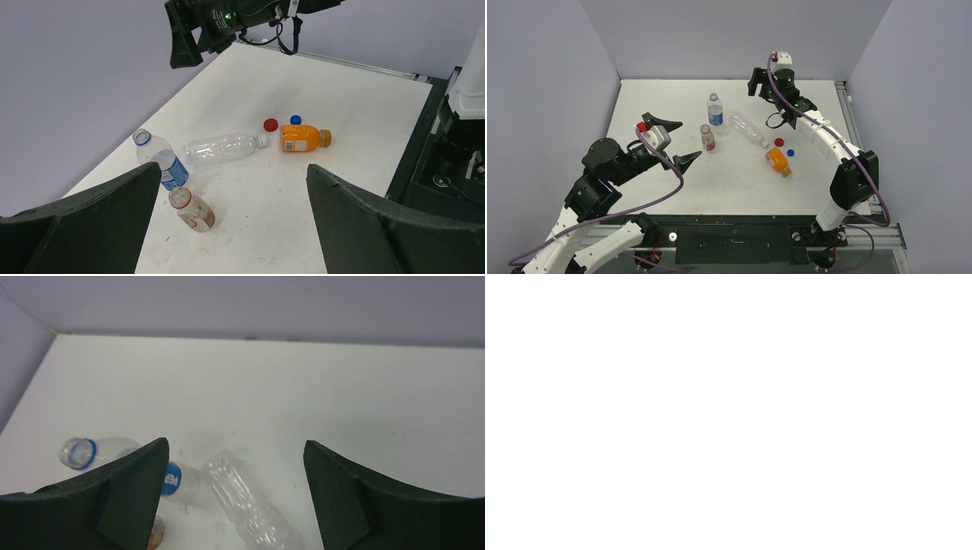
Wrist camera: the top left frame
- What's the actual width across the short bottle near (191, 208)? In inches, please. Just the number.
= 2.1
- What's the depth to the short bottle near (191, 208)? In inches, please. Just the number.
= 18.1
